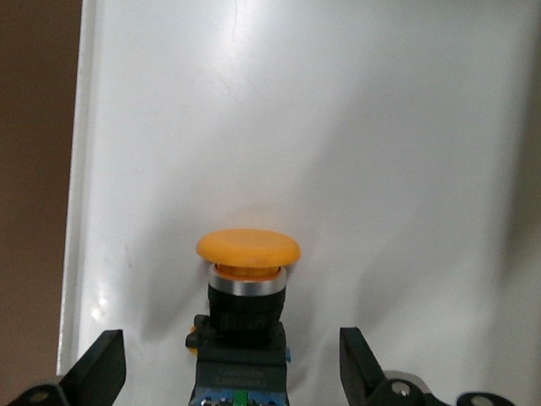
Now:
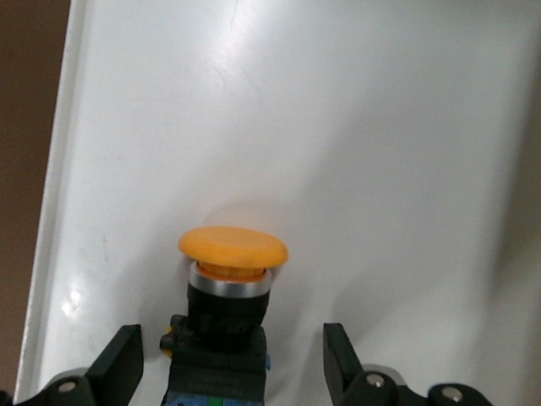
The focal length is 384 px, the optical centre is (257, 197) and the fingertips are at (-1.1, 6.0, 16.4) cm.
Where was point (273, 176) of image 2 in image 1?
[282, 177]
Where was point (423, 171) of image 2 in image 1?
[427, 160]
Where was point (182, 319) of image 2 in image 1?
[204, 318]
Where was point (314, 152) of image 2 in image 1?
[319, 151]
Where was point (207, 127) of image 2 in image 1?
[216, 136]
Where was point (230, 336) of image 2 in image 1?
[250, 332]
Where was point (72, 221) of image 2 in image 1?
[96, 232]
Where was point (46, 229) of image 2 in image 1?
[73, 242]
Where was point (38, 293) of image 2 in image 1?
[70, 302]
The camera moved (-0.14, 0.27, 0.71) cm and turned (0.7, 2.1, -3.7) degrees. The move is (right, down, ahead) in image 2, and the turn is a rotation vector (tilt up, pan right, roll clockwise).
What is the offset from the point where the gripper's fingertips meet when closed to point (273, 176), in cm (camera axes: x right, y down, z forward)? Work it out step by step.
In image 1: (282, 177)
Lens distortion: small
Without the rotation = (282, 177) rotated by (-0.7, -2.1, 3.7) degrees = (269, 183)
Disparity in y = 183 - 176 = 7 px, too small to triangulate
Depth ≈ 15.6 cm
Right of the camera = (x - centre x) * depth / focal length = (273 - 257) * 15.6 / 384 = 0.7 cm
Down from the camera = (y - centre y) * depth / focal length = (176 - 197) * 15.6 / 384 = -0.9 cm
Offset = (right, down, depth) - fingertips = (0.7, -0.9, 15.6) - (-1.1, 6.0, 16.4) = (1.8, -6.9, -0.8) cm
Would closing now pinch that exact spot? no
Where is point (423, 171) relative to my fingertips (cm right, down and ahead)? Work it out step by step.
In image 1: (427, 160)
Lens distortion: small
Without the rotation = (427, 160) rotated by (-0.7, -2.1, 3.7) degrees = (412, 176)
Disparity in x = 412 - 423 = -11 px
Pixels from centre = 412 - 257 = 155 px
Depth = (focal length * move right - pixels from centre * move ahead) / disparity = (384 * (-0.14) - 155 * 0.71) / (-11) = (-53.76 - 110.05) / (-11) = -163.81 / (-11) = 14.9 cm
Right of the camera = (x - centre x) * depth / focal length = (423 - 257) * 14.9 / 384 = 6.4 cm
Down from the camera = (y - centre y) * depth / focal length = (171 - 197) * 14.9 / 384 = -1.0 cm
Offset = (right, down, depth) - fingertips = (6.4, -1.0, 14.9) - (-1.1, 6.0, 16.4) = (7.5, -7.0, -1.5) cm
Would closing now pinch that exact spot? no
